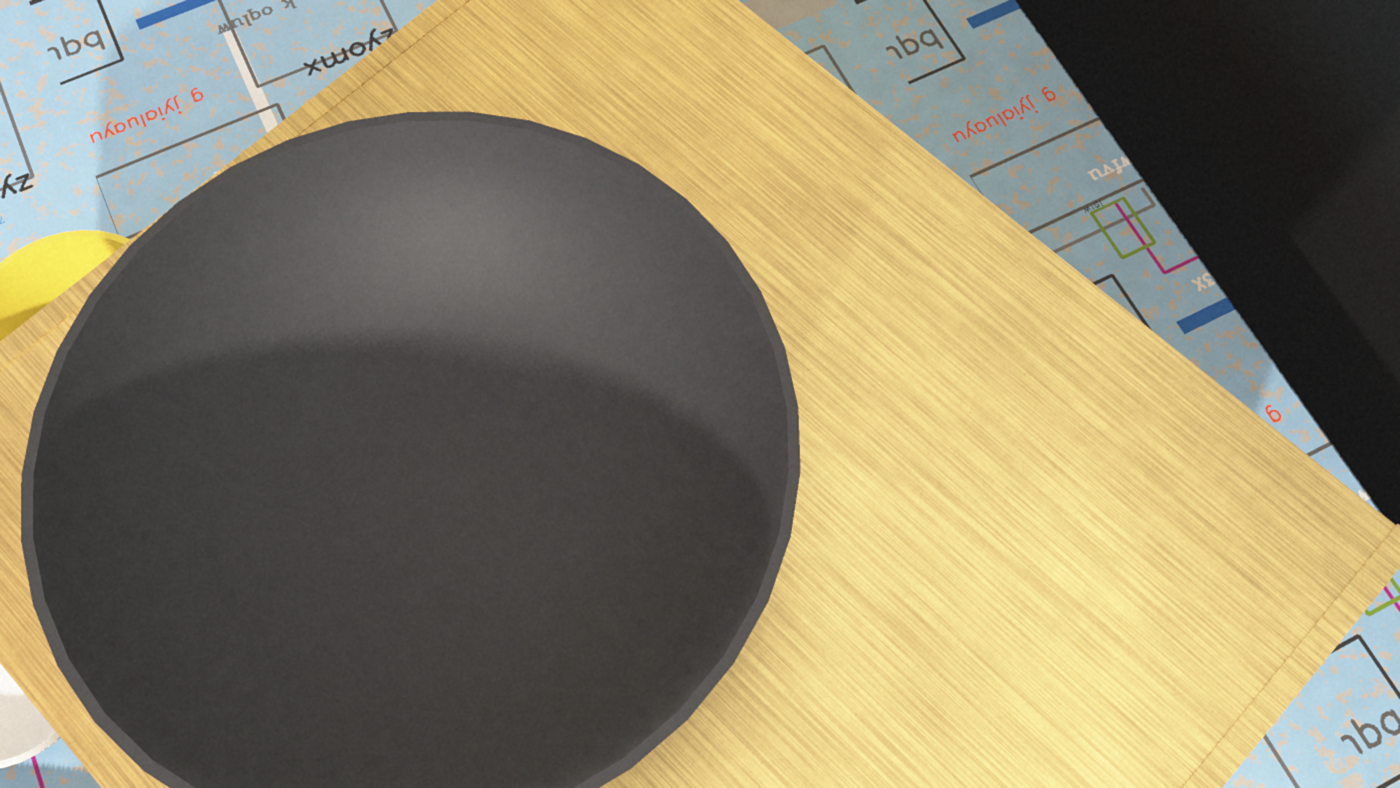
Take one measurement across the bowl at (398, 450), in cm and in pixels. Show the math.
Actual span ~ 19.7 cm
Edge pixels: (26, 450), (799, 450)
Apparent span = 799 - 26 = 773 px
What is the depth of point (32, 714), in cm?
59.9
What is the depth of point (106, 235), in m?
0.58
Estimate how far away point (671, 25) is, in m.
0.46
